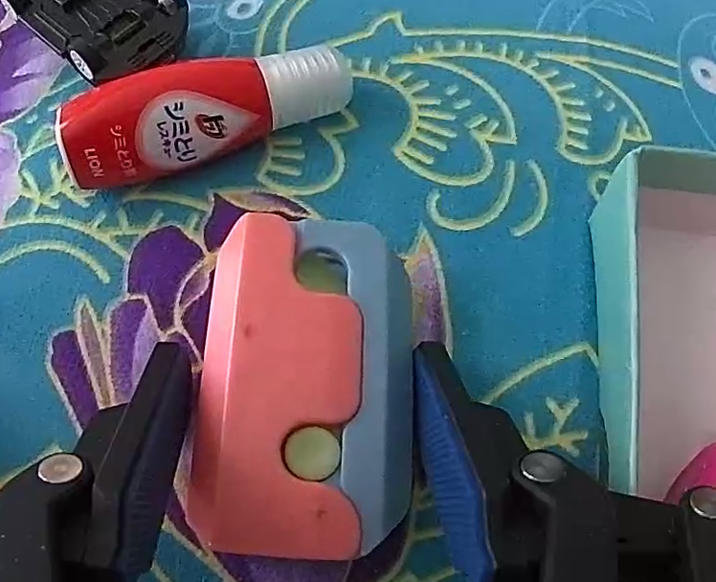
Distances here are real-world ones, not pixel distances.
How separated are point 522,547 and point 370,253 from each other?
67 millimetres

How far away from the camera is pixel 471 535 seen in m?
0.08

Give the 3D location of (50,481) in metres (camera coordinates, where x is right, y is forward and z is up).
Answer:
(-0.042, 0.072, -0.029)

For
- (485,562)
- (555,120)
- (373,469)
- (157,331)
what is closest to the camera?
(485,562)

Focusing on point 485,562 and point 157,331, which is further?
point 157,331

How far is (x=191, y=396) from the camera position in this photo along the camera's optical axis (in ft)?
0.37

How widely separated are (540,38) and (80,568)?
176 millimetres

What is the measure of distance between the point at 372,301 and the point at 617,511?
62mm

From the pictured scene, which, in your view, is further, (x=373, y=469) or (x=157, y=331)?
(x=157, y=331)

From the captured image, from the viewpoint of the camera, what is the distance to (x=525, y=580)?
7.1 cm

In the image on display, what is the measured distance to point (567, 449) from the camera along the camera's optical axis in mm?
121

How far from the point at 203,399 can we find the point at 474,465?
0.171 ft

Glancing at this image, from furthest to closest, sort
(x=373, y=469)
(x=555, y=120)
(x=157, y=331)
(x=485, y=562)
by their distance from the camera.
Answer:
1. (x=555, y=120)
2. (x=157, y=331)
3. (x=373, y=469)
4. (x=485, y=562)

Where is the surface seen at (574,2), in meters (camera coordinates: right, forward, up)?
(0.075, 0.169, 0.092)

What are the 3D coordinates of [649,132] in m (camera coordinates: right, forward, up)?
(0.087, 0.153, 0.043)

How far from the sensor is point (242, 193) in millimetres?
143

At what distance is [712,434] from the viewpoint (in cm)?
12.0

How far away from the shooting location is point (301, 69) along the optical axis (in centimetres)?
13.8

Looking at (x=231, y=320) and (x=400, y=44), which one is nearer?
(x=231, y=320)

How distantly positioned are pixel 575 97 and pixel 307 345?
0.11 m

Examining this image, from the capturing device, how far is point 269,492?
0.331 feet

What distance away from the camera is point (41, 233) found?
5.31 inches

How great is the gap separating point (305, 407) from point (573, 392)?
0.06m
